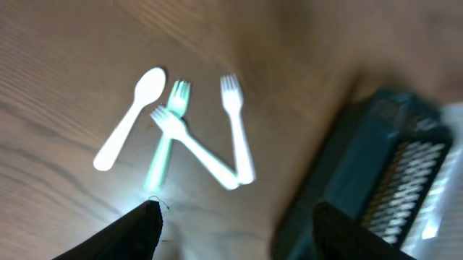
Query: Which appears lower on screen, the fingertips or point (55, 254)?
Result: point (55, 254)
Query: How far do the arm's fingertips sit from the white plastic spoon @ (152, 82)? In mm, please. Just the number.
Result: 273
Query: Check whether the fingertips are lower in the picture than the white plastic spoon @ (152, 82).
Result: yes
